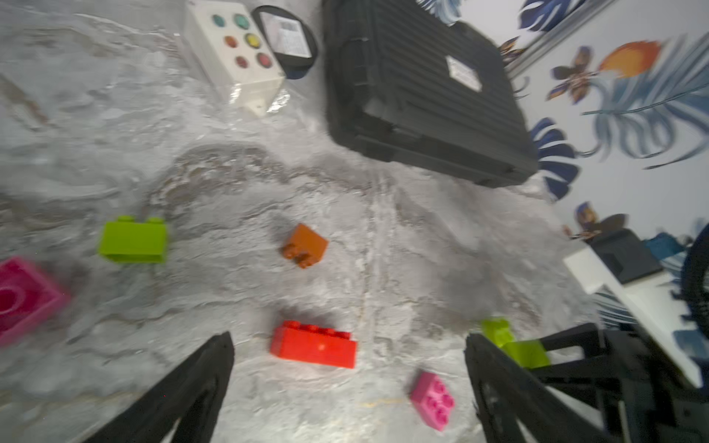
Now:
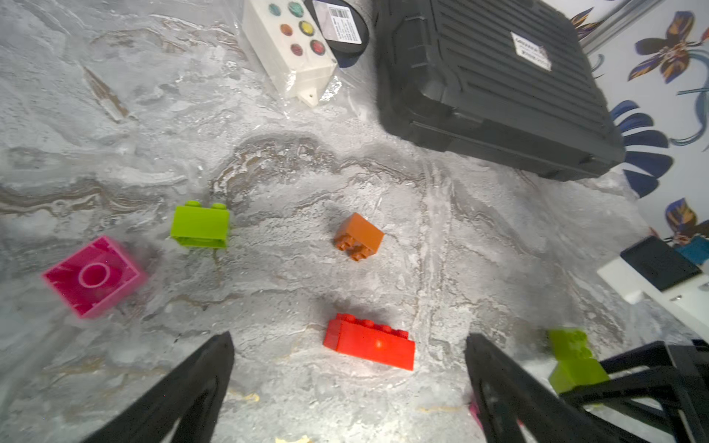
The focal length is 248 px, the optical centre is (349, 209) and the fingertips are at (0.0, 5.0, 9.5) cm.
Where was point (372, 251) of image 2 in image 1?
[317, 258]
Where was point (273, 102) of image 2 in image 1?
[218, 112]
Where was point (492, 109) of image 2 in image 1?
[428, 126]
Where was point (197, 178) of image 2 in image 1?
[131, 191]
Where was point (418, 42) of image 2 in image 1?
[360, 62]
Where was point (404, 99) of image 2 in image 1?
[348, 114]
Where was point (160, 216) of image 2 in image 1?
[88, 232]
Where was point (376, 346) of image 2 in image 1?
[319, 349]
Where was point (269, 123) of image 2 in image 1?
[214, 133]
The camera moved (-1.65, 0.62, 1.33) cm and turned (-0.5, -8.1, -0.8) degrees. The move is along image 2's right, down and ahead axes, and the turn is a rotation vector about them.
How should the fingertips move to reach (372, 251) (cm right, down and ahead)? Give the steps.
Match in image 1: (317, 258)
Lens distortion: small
Without the rotation = (317, 258) rotated by (0.5, 8.1, 0.8) degrees = (352, 255)
Disparity in x = 352 − 372 = -20 px
Pixels from centre = 352 − 349 = 3 px
Depth = (focal length × move right − pixels from centre × move ahead) ÷ disparity = (248 × (-1.65) − 3 × 1.33) ÷ (-20) = (-409.2 − 3.99) ÷ (-20) = -413.19 ÷ (-20) = 20.7 cm
Right of the camera ≈ 1.9 cm
Down from the camera ≈ 3.2 cm
Offset = (right, down, depth) − fingertips = (1.9, 3.2, 20.7) − (0.0, 5.0, 9.5) = (1.9, -1.8, 11.2) cm
Between the fingers? no
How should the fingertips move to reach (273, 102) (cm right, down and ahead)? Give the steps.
Match in image 1: (218, 112)
Lens distortion: small
Without the rotation = (218, 112) rotated by (0.5, 8.1, 0.8) degrees = (261, 114)
Disparity in x = 261 − 273 = -12 px
Pixels from centre = 261 − 349 = -88 px
Depth = (focal length × move right − pixels from centre × move ahead) ÷ disparity = (248 × (-1.65) − (-88) × 1.33) ÷ (-12) = (-409.2 − (-117.04)) ÷ (-12) = -292.16 ÷ (-12) = 24.3 cm
Right of the camera ≈ -7.4 cm
Down from the camera ≈ -9.8 cm
Offset = (right, down, depth) − fingertips = (-7.4, -9.8, 24.3) − (0.0, 5.0, 9.5) = (-7.4, -14.8, 14.8) cm
Between the fingers? no
